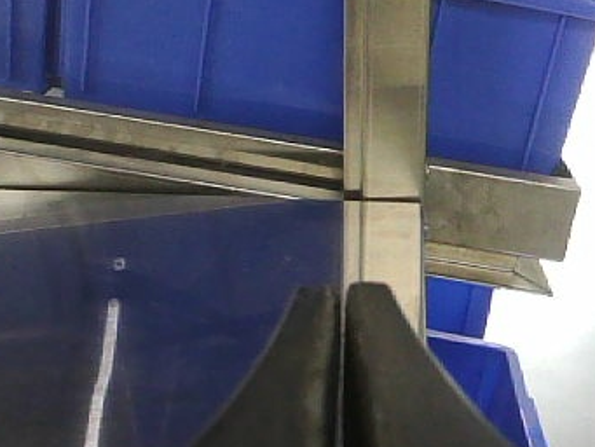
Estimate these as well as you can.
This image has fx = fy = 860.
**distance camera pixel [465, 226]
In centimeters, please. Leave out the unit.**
75.1

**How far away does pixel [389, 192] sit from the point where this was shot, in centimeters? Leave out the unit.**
68.2

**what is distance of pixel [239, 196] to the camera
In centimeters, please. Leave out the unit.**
69.2

